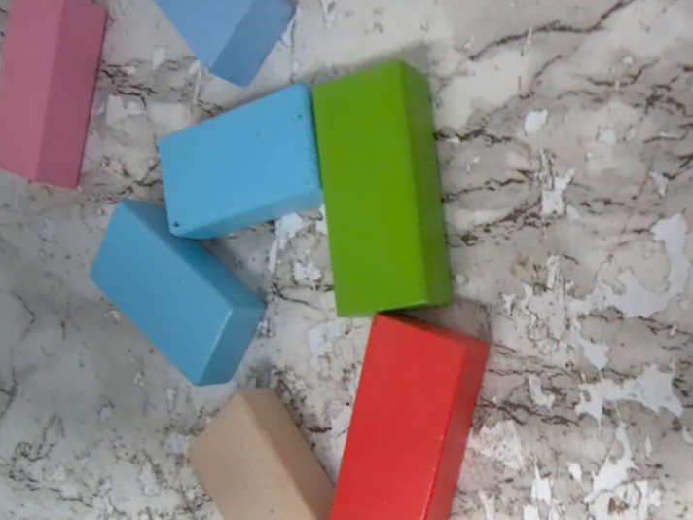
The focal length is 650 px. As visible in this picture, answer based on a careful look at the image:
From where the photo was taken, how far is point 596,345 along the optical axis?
0.157m

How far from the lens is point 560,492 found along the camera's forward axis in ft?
0.523

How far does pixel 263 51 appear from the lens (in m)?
0.225

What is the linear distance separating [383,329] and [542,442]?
2.00 inches

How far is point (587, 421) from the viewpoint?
15.7 centimetres

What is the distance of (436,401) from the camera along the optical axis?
0.167 m

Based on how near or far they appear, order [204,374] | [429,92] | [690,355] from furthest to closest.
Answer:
[204,374], [429,92], [690,355]

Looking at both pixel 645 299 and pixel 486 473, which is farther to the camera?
pixel 486 473

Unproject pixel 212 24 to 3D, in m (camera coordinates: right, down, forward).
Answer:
(-0.035, -0.063, 0.221)

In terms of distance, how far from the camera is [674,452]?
142 mm

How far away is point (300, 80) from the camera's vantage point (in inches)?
8.65

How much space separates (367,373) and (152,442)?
0.341ft

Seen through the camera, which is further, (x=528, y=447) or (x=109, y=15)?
(x=109, y=15)

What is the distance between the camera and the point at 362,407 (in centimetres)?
18.0

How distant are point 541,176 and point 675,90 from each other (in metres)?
0.039

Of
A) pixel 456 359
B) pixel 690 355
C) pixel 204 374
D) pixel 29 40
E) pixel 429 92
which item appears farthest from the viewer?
pixel 29 40

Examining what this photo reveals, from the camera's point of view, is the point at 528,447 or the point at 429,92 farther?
the point at 429,92

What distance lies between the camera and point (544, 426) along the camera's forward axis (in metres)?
0.164

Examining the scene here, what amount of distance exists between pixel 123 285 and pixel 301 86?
87mm

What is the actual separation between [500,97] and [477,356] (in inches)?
2.58

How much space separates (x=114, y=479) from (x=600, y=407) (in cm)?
18.2

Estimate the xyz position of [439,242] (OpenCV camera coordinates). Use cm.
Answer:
(2.6, -0.4, 18.0)

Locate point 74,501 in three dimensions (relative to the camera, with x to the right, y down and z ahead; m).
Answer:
(-0.095, 0.085, 0.273)
